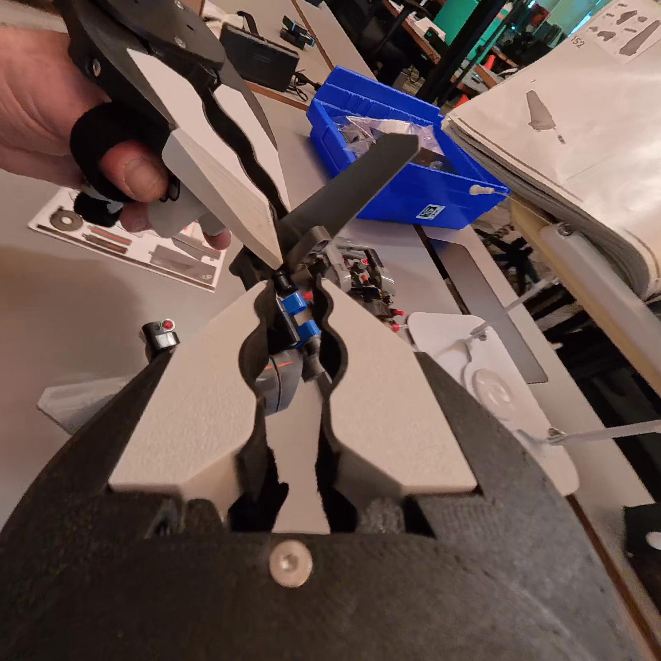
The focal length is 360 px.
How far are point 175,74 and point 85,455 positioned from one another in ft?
0.514

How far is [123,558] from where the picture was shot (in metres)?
0.048

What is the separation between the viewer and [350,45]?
0.994m

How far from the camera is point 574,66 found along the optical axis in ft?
1.141

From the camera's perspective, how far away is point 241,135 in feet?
0.533

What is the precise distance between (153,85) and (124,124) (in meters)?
0.020

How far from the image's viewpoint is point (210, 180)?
134 millimetres

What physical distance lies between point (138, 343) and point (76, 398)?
0.150 m

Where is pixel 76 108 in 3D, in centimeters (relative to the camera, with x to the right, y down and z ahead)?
(-11.0, -9.6, 13.9)

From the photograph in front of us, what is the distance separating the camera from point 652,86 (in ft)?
1.062

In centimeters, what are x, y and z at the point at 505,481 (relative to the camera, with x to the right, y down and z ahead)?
(3.1, 2.7, 6.9)

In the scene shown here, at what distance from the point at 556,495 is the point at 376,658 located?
42 mm

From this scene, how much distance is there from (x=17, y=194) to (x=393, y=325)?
1.170ft

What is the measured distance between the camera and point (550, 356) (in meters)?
0.580

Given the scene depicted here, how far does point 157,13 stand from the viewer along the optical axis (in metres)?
0.149

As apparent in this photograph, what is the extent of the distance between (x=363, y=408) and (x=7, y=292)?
0.273 meters

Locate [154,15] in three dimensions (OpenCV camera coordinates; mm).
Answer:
(-79, -141, 146)

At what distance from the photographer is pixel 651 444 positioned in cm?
102.7
